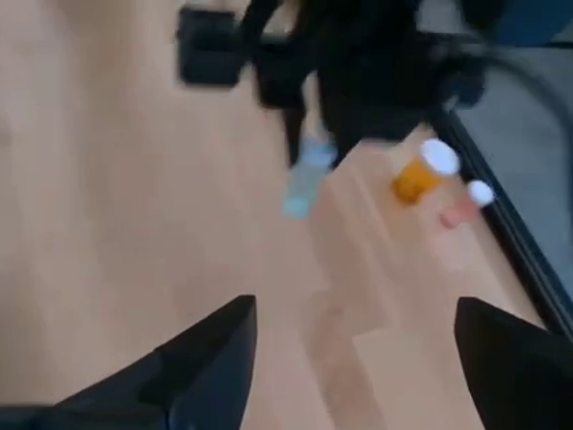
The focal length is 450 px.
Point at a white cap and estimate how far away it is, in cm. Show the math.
Location: (437, 153)
Opposite edges: (425, 142), (456, 172)
Span in the image = √((456 - 425)² + (172 - 142)²) = 43 px
Physical span ≈ 4.5 cm
Depth = focal length × physical span / span in the image = 450 × 4.5 / 43 = 47.1 cm
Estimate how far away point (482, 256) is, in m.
0.520
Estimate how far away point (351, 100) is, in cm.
19.5
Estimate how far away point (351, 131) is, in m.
0.206
